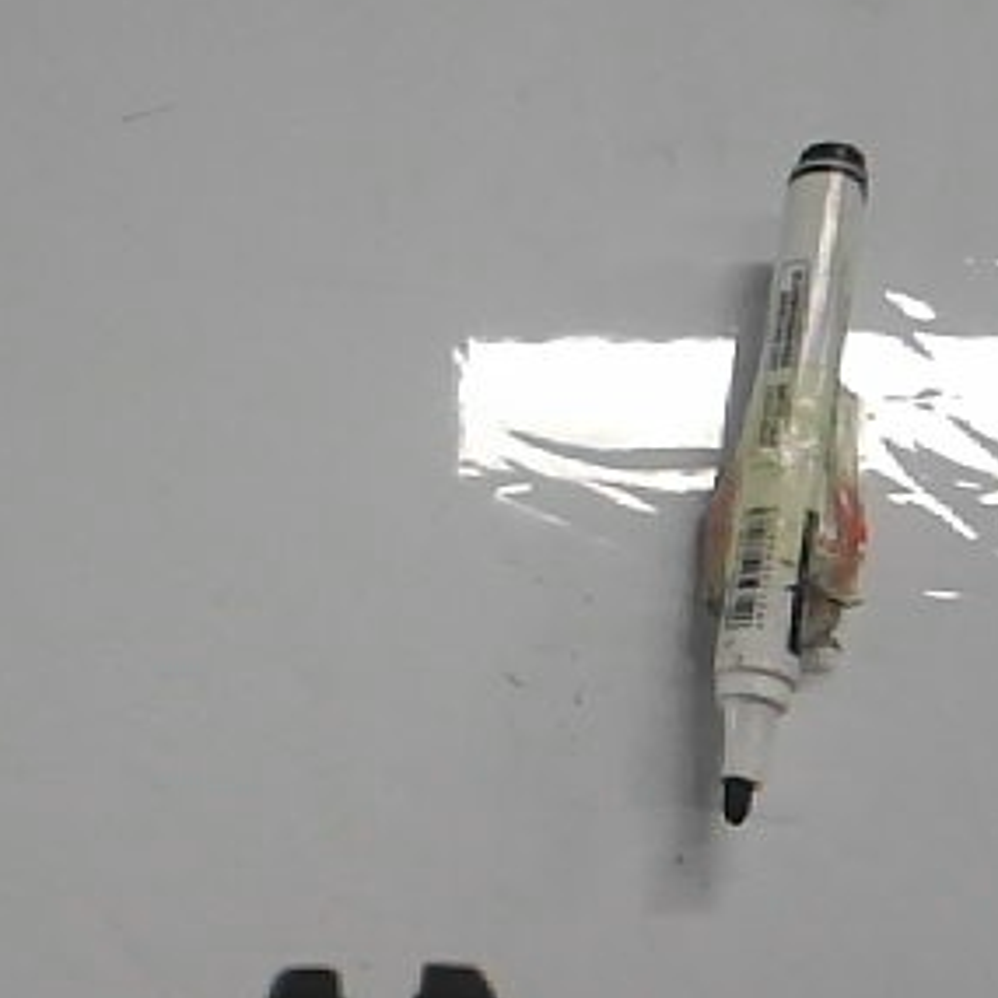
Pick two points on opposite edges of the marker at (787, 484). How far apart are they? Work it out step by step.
Real size ≈ 2.7 cm
Endpoints: (720, 484), (856, 485)
Size in the image = √((856 - 720)² + (485 - 484)²) = 136 px
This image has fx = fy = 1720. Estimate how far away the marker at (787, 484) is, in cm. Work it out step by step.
Depth = focal length · real size / size in the image = 1720 · 2.7 / 136 = 34.1 cm
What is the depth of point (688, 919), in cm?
30.9
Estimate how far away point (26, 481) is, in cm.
33.9
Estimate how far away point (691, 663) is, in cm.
32.7
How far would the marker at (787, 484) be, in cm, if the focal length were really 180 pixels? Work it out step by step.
Depth = focal length · real size / size in the image = 180 · 2.7 / 136 = 3.6 cm
